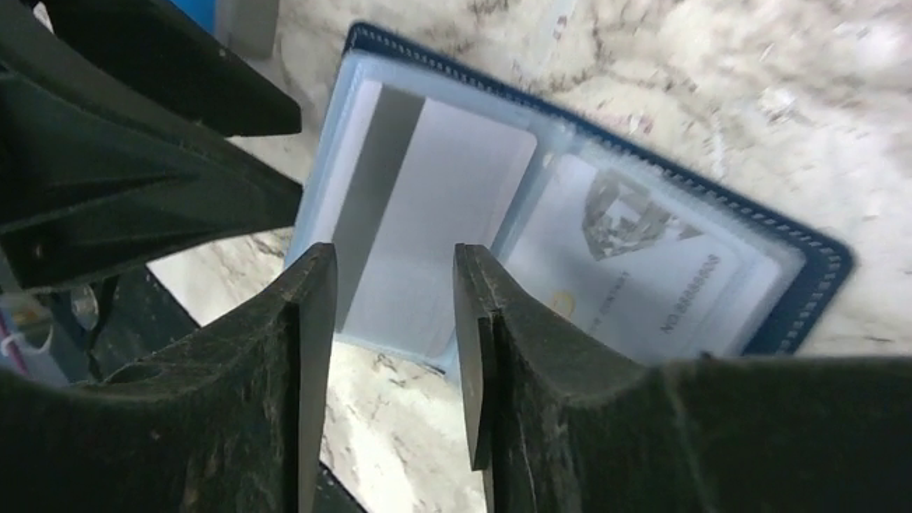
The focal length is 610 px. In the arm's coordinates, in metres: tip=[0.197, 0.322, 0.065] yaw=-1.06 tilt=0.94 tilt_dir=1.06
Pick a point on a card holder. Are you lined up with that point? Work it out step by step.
Card holder: at (677, 269)
Spot straight below the gripper: (483, 227)
Offset right in the picture ≈ 0.056 m
Offset up in the picture ≈ -0.005 m
Picture right, in the arm's axes = (cos(yaw), sin(yaw)) = (cos(-1.06), sin(-1.06)) = (0.489, -0.872)
Picture up, in the arm's axes = (-sin(yaw), cos(yaw)) = (0.872, 0.489)
Move = offset right · picture right + offset up · picture up = 0.056 · (0.489, -0.872) + (-0.005) · (0.872, 0.489) = (0.023, -0.051) m
New position = tip + move = (0.197, 0.322) + (0.023, -0.051) = (0.220, 0.271) m
Distance to move = √(0.023² + (-0.051)²) = 0.056 m
Lined up (within 0.02 m)? 0.056 ≥ 0.02, so no
